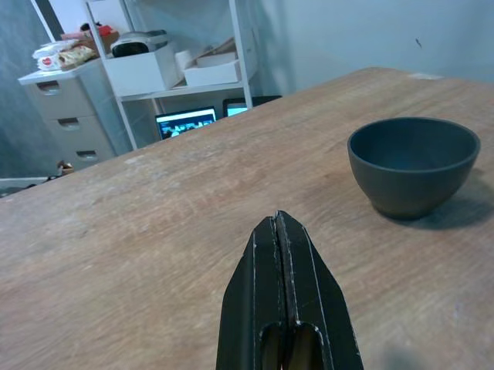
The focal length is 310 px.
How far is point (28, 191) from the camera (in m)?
0.454
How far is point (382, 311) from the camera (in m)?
0.202
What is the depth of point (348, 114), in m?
0.475
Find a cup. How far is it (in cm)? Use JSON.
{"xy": [414, 163], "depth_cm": 28.9}
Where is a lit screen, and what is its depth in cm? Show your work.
Pixel: (185, 121)
Edges: (157, 127), (216, 117)
Apparent size = sqrt((216 - 157)^2 + (127 - 117)^2) = 60 px
True size: about 26.5 cm
Distance from the camera = focal length * true size / apparent size = 310 * 26.5 / 60 = 136.9 cm
